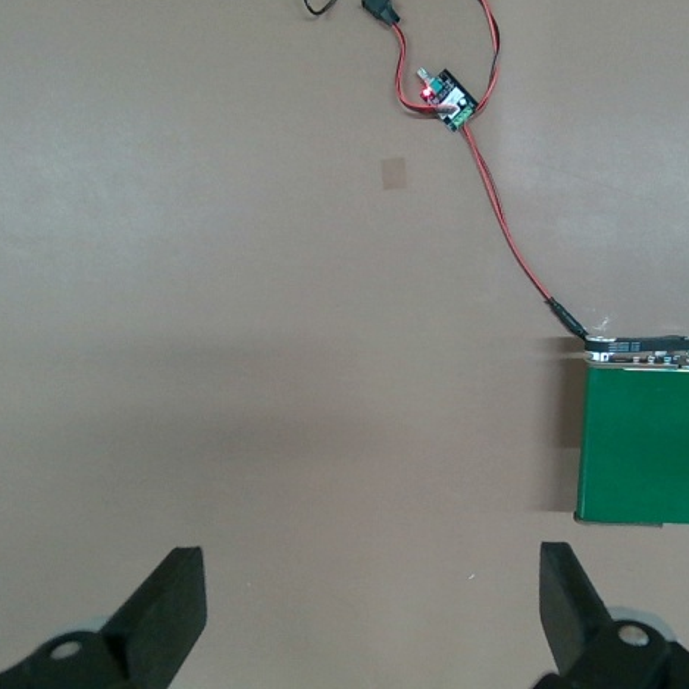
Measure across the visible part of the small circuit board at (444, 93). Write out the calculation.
True size ~ 6.6 cm
Endpoints: (422, 69), (467, 119)
Size in the image = sqrt((467 - 422)**2 + (119 - 69)**2) = 67 px
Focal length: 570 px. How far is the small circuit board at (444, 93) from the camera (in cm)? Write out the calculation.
Depth = focal length * true size / size in the image = 570 * 6.6 / 67 = 56.1 cm
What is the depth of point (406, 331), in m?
0.59
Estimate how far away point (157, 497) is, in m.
0.62
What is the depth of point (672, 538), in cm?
61.0
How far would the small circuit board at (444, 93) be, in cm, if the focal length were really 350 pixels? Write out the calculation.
Depth = focal length * true size / size in the image = 350 * 6.6 / 67 = 34.5 cm
